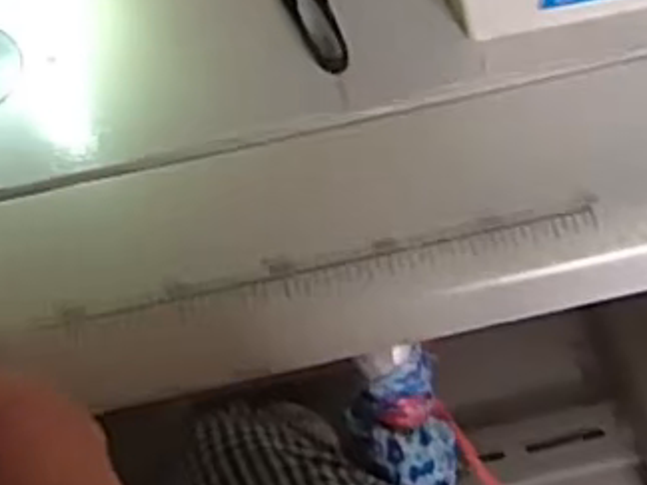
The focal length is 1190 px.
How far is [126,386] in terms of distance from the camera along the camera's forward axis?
586 millimetres

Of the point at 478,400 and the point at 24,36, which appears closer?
the point at 24,36

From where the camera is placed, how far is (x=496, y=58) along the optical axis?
0.63 metres

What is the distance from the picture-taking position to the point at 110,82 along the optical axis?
25.15 inches

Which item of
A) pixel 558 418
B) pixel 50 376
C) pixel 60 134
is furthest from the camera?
pixel 558 418

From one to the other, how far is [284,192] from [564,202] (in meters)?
0.14

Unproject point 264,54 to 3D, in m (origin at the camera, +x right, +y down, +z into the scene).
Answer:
(-0.032, -0.100, 0.635)

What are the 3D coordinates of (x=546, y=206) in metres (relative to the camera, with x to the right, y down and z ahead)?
(0.109, -0.017, 0.582)

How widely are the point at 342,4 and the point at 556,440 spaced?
79.1cm

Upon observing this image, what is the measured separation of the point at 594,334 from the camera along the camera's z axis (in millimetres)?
1313

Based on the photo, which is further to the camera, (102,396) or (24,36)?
(24,36)

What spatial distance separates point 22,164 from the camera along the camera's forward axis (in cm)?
61.4

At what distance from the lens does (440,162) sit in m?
0.58

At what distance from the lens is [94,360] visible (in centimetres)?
57.0

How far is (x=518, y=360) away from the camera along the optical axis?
1.33 metres

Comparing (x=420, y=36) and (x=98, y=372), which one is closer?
(x=98, y=372)

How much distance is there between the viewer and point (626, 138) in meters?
0.61

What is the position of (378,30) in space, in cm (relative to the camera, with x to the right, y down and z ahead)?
(2.9, -11.2, 63.5)

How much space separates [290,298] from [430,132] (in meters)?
0.11

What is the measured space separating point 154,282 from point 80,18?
17.0cm

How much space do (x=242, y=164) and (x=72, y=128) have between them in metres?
0.10

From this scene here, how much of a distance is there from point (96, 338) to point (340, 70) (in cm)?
18.9

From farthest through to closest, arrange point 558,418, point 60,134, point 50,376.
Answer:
point 558,418, point 60,134, point 50,376
